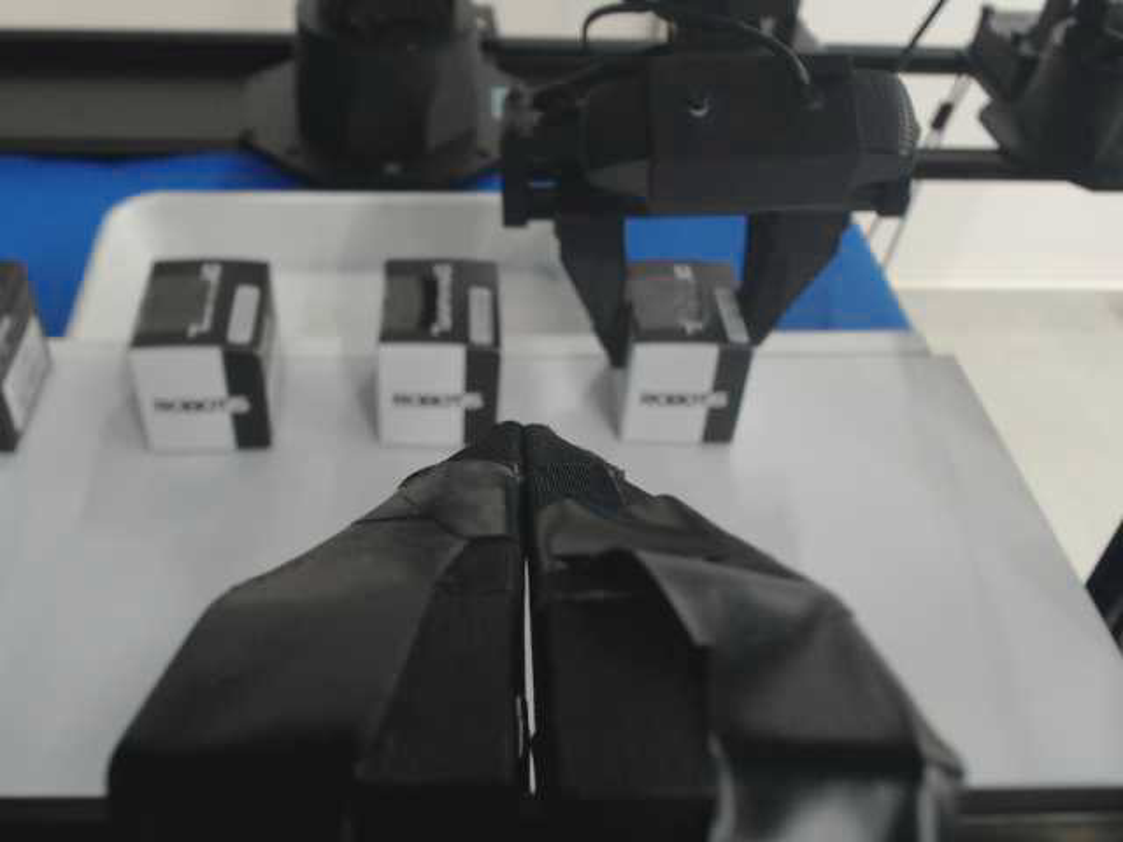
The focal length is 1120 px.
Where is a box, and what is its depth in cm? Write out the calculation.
Location: (200, 351)
Endpoints: (199, 260), (205, 449)
Apparent size = sqrt((205 - 199)**2 + (449 - 260)**2) = 189 px
True size ~ 7.6 cm
Depth = focal length * true size / apparent size = 1120 * 7.6 / 189 = 45.0 cm
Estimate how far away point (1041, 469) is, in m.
1.745
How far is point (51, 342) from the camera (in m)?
0.489
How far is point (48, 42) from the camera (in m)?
0.837
